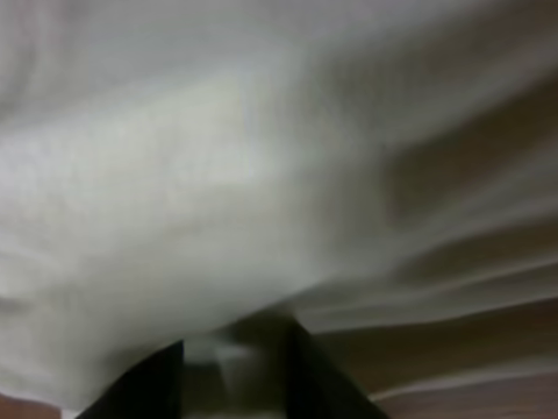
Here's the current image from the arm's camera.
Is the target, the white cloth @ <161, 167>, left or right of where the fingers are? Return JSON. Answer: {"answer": "left"}
